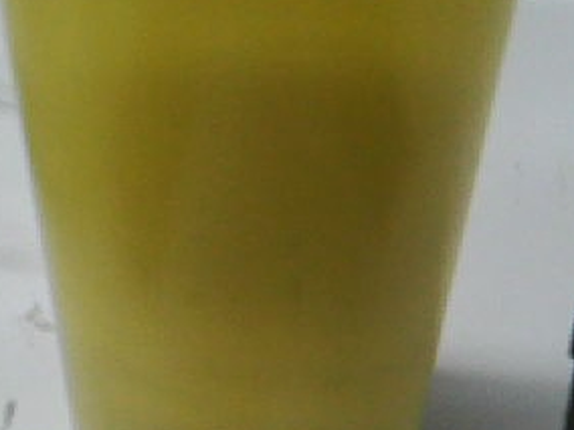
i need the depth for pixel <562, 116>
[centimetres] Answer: 29.3cm
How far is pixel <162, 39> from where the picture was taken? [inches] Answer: 3.7in
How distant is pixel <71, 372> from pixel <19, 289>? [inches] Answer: 3.6in
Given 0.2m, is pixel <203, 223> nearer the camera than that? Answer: Yes
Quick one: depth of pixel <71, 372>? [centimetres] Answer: 15.3cm
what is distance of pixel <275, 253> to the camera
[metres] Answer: 0.116m
